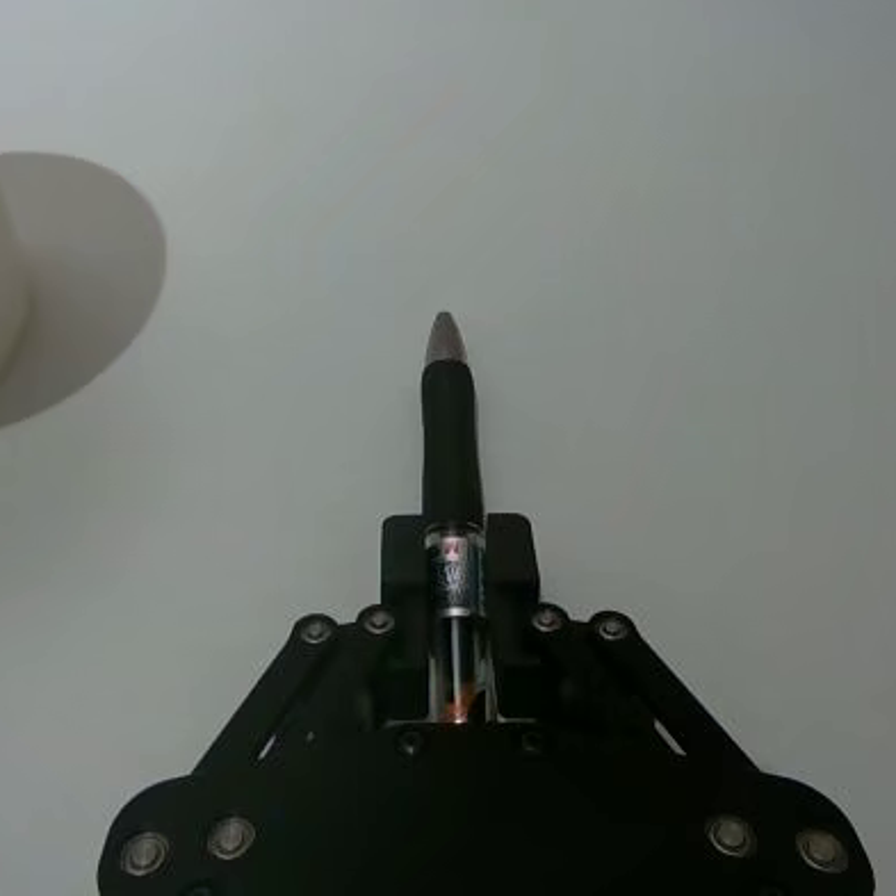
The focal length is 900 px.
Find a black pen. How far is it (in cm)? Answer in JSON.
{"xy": [448, 388], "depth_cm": 19.3}
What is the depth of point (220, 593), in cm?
17.7
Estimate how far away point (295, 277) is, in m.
0.225
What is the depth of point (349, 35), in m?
0.285
